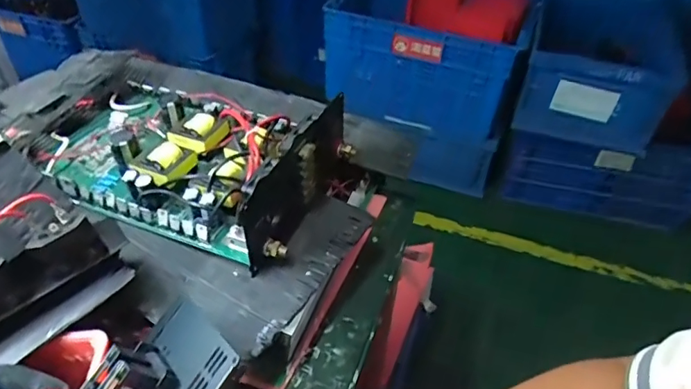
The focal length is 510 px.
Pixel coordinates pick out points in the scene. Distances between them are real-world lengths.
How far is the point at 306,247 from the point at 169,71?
344 millimetres

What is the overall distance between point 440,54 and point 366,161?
1155mm

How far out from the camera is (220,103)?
0.57 meters

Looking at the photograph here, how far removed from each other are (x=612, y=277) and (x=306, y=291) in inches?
51.97

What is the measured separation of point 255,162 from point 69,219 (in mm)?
157

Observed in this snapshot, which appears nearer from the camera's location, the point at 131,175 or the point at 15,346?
the point at 15,346

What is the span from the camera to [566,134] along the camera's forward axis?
1393mm

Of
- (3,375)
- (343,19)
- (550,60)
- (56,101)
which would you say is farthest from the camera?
(343,19)

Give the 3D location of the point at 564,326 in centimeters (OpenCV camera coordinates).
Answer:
(58.5, 35.3, 135.7)

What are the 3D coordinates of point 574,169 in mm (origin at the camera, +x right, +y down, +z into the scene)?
(686, -76, 1521)

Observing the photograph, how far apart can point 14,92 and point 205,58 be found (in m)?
1.51

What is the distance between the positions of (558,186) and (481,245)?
307 mm

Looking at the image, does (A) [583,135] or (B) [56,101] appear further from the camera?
(A) [583,135]

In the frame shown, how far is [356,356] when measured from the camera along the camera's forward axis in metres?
0.43

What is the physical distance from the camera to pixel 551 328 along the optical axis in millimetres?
1362

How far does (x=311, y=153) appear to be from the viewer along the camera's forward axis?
0.45m

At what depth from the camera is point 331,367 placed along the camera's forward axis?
41.5 centimetres

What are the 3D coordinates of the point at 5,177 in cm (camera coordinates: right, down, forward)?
(-23.1, -1.2, 34.6)

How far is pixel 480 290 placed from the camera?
1.47 meters

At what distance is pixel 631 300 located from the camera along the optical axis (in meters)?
1.38

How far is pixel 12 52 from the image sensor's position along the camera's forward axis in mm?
2376

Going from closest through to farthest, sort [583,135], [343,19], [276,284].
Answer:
[276,284] < [583,135] < [343,19]

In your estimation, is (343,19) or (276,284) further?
(343,19)
